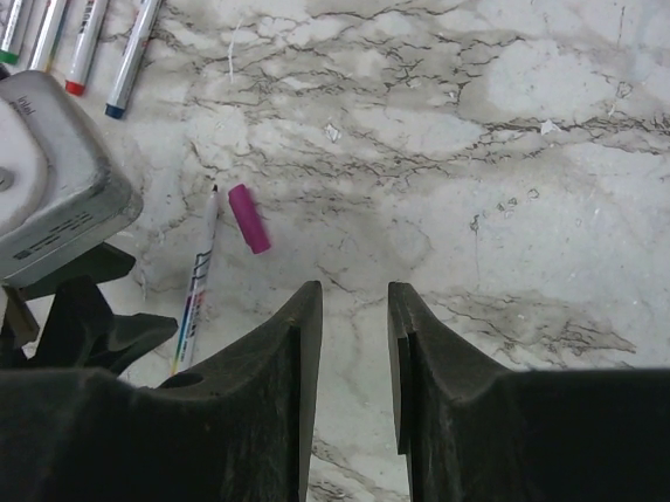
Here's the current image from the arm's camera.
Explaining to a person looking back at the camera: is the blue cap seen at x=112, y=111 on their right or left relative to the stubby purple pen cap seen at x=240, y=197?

right

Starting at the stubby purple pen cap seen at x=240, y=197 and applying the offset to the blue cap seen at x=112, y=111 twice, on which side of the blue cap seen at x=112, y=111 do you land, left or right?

left

